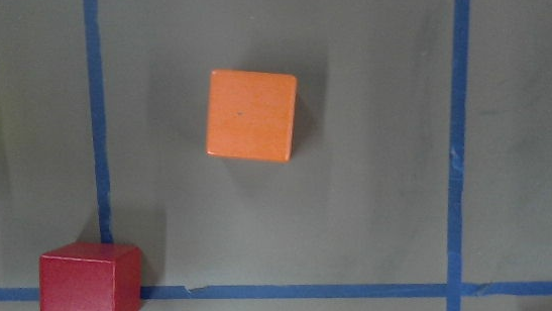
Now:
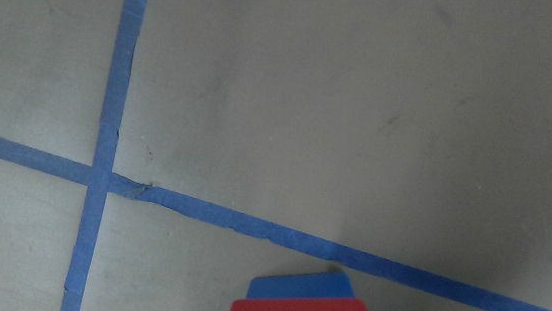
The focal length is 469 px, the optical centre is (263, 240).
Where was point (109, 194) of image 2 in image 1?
[462, 298]
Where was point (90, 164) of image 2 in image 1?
[445, 282]
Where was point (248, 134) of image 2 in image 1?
[550, 230]
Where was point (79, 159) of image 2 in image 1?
[437, 281]
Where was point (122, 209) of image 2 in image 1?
[473, 305]
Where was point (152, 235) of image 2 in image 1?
out of view
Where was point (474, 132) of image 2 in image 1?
out of view
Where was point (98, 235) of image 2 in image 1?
out of view
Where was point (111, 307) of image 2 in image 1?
out of view
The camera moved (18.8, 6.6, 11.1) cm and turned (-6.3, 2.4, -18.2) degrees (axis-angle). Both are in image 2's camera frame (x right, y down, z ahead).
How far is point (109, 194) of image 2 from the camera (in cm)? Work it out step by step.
In image 1: (462, 298)
Lens distortion: small
With the camera's turn undone = (462, 298) rotated by (6.3, -2.4, 18.2) degrees = (418, 301)
Shift in x = 418 - 109 = 309 px
Pixels from centre = 418 - 263 = 155 px
Depth = (focal length * move right - pixels from centre * move ahead) / shift = (469 * 18.8 - 155 * 11.1) / 309 = (8817.2 - 1720.5) / 309 = 7096.7 / 309 = 23.0 cm
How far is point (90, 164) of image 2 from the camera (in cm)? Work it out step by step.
In image 1: (445, 282)
Lens distortion: small
With the camera's turn undone = (445, 282) rotated by (6.3, -2.4, 18.2) degrees = (408, 281)
Shift in x = 408 - 90 = 318 px
Pixels from centre = 408 - 263 = 145 px
Depth = (focal length * move right - pixels from centre * move ahead) / shift = (469 * 18.8 - 145 * 11.1) / 318 = (8817.2 - 1609.5) / 318 = 7207.7 / 318 = 22.7 cm
